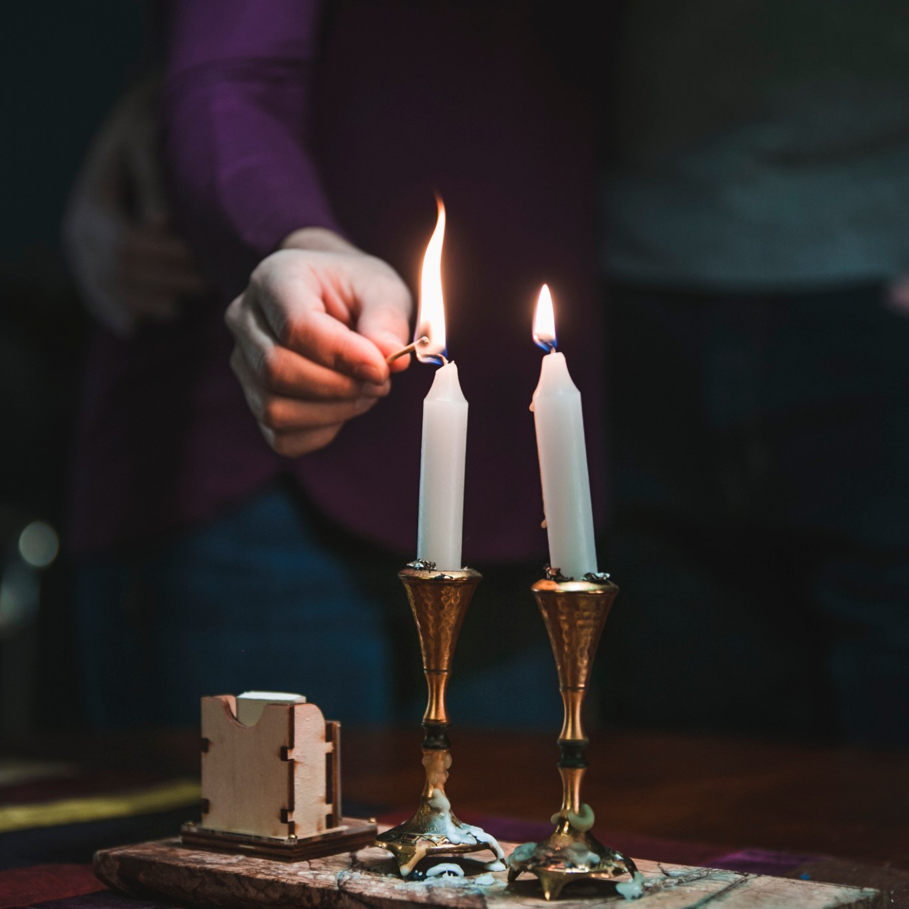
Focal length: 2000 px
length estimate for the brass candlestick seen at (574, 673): 135 millimetres
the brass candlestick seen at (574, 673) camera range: 905 millimetres
